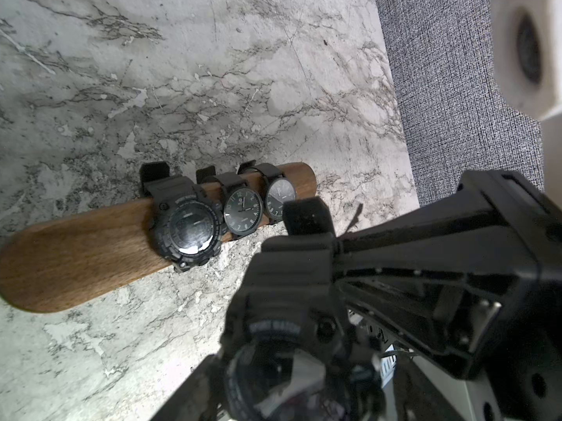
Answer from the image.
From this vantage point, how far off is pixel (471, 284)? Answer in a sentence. The distance from the camera to pixel (471, 284) comes out to 83 mm.
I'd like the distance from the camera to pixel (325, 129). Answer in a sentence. In camera coordinates, pixel (325, 129) has a depth of 449 mm.
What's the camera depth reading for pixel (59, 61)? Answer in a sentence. Pixel (59, 61) lies at roughly 243 mm from the camera.
